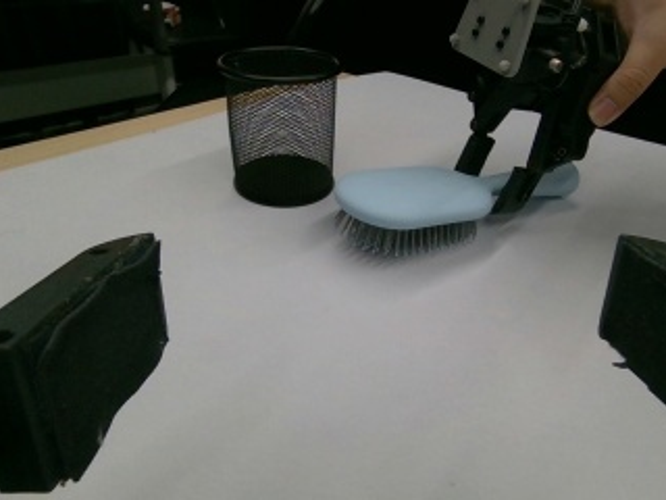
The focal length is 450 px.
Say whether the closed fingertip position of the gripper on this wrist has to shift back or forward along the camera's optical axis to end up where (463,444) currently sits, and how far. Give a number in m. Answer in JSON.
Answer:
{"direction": "forward", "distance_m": 0.083}

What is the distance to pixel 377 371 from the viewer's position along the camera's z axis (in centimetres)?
22.7

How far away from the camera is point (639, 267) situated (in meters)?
0.078

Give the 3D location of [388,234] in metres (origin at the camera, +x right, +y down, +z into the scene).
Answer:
(0.038, -0.011, 0.309)

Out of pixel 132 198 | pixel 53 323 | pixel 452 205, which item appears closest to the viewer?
pixel 53 323

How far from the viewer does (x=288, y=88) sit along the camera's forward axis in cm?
29.9

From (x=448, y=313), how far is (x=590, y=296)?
9.8 cm

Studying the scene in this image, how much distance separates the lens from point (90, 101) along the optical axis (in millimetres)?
1626

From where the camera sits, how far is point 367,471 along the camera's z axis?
18.5cm

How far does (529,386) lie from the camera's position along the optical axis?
0.222 metres

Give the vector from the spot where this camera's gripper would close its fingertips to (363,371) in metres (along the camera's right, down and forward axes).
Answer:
(0.001, 0.054, 0.114)

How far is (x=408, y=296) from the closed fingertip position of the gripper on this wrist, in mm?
166

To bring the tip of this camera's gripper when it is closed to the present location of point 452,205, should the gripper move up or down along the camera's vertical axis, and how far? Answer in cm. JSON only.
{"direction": "up", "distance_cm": 3.7}

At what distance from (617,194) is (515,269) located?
18.0cm

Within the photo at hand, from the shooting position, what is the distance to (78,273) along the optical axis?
2.92 inches

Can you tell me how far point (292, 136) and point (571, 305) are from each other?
0.709ft

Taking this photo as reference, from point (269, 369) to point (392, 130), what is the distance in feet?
1.139

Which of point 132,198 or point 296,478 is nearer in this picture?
point 296,478

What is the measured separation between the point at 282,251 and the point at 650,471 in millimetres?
230

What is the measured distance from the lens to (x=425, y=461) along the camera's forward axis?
19.0 cm

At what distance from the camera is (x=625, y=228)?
35.3 cm

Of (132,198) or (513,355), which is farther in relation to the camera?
(132,198)

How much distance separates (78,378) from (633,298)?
93mm

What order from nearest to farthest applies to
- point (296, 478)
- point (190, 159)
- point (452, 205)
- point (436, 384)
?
1. point (296, 478)
2. point (436, 384)
3. point (452, 205)
4. point (190, 159)

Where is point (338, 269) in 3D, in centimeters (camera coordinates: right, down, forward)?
(0.4, 1.3, 29.3)

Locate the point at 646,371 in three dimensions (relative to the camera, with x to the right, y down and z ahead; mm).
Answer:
(56, 22, 78)

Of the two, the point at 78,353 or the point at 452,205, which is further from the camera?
the point at 452,205
